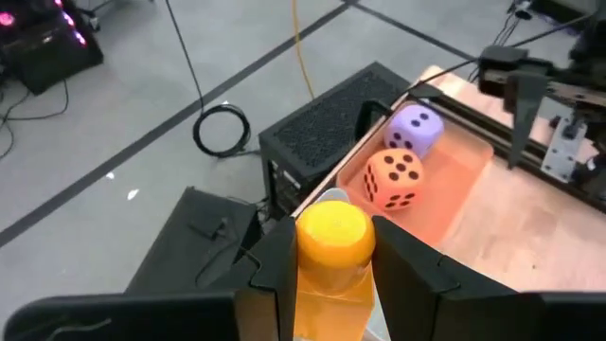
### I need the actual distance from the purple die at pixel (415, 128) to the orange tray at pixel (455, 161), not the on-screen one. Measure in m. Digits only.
0.136

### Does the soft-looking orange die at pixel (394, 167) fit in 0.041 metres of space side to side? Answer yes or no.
no

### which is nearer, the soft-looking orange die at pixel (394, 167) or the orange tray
soft-looking orange die

